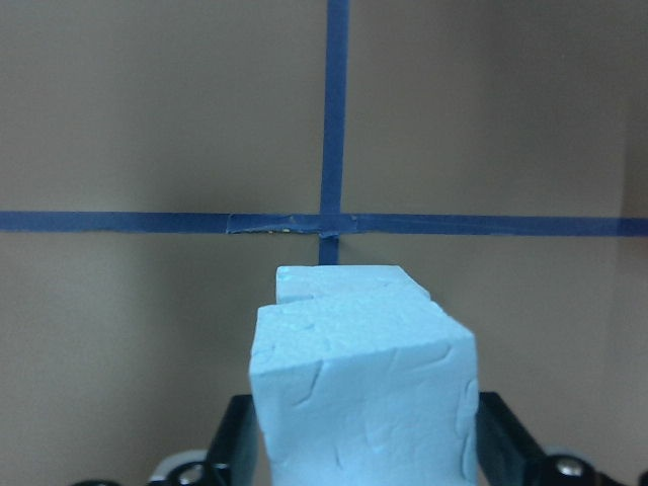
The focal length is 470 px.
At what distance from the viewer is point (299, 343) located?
13.9 centimetres

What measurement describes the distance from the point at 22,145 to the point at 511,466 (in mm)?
237

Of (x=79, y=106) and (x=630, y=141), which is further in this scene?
(x=630, y=141)

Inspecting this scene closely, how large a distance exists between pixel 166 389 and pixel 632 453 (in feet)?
0.847

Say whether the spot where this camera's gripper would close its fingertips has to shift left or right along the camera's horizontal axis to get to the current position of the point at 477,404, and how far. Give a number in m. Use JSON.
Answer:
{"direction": "right", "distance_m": 0.031}

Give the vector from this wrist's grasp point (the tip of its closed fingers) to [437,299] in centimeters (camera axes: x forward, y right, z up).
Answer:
(8.2, 4.5, 2.9)

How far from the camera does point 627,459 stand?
26.3cm

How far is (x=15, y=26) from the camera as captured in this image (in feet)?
0.690

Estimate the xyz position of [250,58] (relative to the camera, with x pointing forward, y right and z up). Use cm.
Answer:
(21.9, -3.6, 8.7)

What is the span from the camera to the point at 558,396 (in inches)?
10.02

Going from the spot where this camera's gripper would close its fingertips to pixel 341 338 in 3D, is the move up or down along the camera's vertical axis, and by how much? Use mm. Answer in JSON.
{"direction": "up", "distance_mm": 30}

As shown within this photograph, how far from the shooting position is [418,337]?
0.134 m

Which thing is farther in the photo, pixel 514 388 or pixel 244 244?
pixel 514 388

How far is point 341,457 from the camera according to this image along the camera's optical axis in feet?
0.434

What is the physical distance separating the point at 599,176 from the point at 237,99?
185mm

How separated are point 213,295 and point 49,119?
111mm

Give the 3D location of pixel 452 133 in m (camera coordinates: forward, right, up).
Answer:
(0.230, 0.062, 0.055)

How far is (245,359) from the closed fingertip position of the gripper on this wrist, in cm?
9.6

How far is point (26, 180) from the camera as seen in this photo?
0.220m

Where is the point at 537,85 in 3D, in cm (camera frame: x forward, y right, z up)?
(23.0, 10.3, 7.8)

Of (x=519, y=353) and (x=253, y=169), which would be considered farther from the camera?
(x=519, y=353)

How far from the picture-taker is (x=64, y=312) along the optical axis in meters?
0.230

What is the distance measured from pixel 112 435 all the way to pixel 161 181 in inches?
5.23

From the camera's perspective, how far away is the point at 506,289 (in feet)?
0.800

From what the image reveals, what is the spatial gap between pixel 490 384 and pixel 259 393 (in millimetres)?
166
